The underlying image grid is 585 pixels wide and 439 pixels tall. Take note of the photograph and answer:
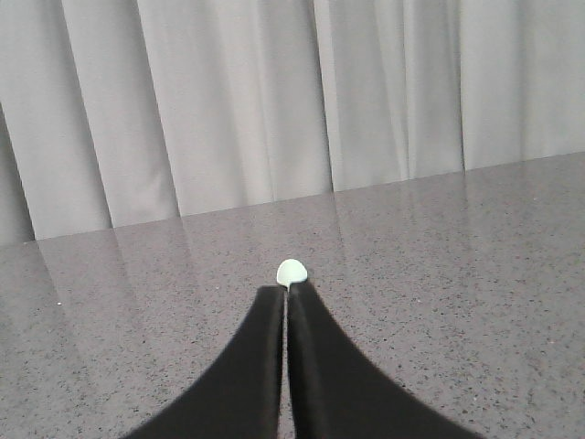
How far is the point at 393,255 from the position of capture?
49.2 cm

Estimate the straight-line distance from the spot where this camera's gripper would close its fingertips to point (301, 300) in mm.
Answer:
17

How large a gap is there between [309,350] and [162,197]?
0.73 meters

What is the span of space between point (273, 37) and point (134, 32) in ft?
0.72

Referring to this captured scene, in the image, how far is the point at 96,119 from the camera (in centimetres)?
74.0

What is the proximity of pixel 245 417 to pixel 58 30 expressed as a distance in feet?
2.61

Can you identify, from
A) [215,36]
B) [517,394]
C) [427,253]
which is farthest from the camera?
[215,36]

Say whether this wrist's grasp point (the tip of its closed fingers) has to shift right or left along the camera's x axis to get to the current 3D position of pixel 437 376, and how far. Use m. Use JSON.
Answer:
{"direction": "right", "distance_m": 0.101}

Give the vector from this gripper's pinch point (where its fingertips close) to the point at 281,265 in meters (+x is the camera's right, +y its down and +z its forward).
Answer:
(-0.001, 0.041, 0.364)

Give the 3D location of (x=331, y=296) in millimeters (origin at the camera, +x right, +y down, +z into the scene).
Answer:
(46, 91, 426)

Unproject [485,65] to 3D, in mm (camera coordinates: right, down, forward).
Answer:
(326, -216, 733)

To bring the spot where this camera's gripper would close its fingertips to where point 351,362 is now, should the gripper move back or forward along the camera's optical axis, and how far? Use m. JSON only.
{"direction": "back", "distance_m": 0.040}

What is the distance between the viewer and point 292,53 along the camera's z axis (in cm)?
72.7

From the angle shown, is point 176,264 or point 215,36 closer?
point 176,264

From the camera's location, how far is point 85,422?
12.28 inches

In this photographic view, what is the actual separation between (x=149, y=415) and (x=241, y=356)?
0.878 feet

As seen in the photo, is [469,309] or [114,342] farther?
[114,342]

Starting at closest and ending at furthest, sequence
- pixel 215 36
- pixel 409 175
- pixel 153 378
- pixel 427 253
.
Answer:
pixel 153 378 → pixel 427 253 → pixel 215 36 → pixel 409 175

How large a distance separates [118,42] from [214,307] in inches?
18.97

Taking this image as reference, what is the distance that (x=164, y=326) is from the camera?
0.42 m

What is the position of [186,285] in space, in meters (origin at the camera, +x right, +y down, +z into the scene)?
(-0.106, 0.096, 0.504)

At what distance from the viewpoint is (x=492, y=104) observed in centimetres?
75.0

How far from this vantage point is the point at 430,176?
0.77m

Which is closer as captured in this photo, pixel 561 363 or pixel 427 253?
pixel 561 363

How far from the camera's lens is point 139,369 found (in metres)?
0.36

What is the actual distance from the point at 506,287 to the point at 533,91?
513 mm

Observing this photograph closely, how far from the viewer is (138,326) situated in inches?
17.10
